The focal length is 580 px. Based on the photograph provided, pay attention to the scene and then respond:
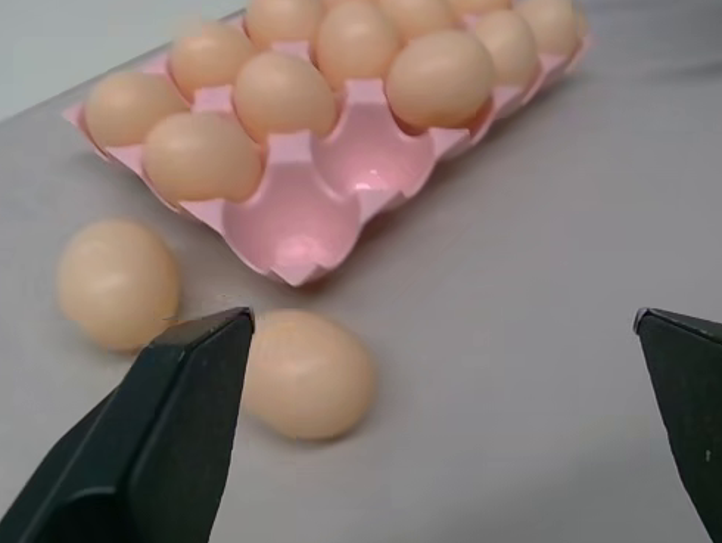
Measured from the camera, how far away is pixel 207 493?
0.077 metres

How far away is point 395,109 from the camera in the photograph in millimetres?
244

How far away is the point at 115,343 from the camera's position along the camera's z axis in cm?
19.4

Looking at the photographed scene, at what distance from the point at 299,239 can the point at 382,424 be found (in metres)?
0.075

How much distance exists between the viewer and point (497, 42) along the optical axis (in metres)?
0.265

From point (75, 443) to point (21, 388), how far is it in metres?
0.162

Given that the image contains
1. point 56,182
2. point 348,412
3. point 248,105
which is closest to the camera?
point 348,412

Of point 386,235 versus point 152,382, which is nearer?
point 152,382

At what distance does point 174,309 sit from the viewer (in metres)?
0.205

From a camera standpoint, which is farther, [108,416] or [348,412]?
[348,412]

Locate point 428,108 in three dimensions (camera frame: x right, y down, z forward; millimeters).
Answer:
(28, -66, 239)

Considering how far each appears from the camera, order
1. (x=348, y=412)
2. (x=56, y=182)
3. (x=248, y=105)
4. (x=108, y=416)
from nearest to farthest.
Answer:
(x=108, y=416), (x=348, y=412), (x=248, y=105), (x=56, y=182)

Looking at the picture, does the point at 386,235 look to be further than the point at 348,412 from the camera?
Yes

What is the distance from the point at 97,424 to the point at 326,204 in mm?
164

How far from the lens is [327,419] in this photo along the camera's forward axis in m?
0.171

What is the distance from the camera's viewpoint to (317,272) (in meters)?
0.203

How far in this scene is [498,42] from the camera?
0.870 ft

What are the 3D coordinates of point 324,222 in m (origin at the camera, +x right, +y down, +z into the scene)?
(-0.013, -0.018, 0.222)

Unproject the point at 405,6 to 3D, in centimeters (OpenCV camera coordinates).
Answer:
(2.1, -12.4, 27.5)

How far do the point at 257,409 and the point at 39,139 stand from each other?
20.1 centimetres

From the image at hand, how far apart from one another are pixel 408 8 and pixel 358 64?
0.050 m

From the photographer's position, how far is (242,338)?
0.319 feet

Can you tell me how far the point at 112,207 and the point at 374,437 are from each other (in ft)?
0.518
